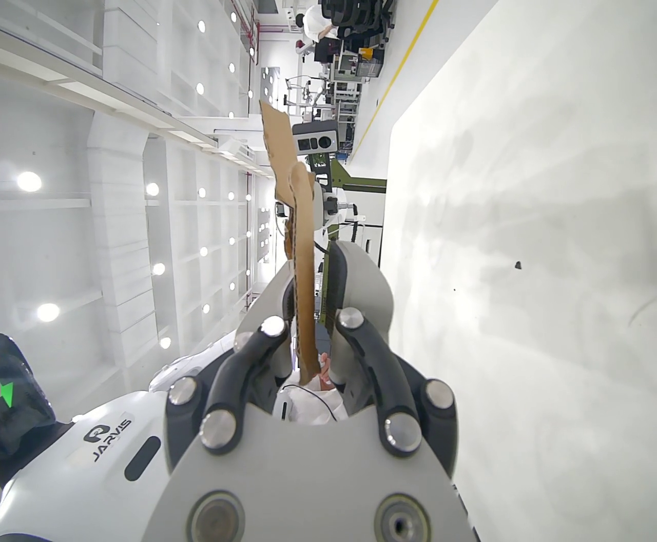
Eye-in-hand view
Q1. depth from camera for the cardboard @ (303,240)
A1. around 4.1 inches

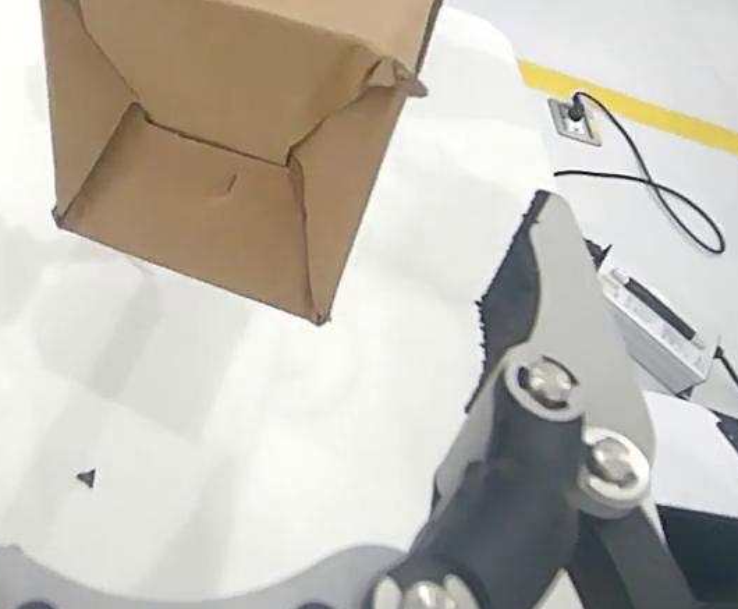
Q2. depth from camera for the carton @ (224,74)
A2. around 5.0 inches

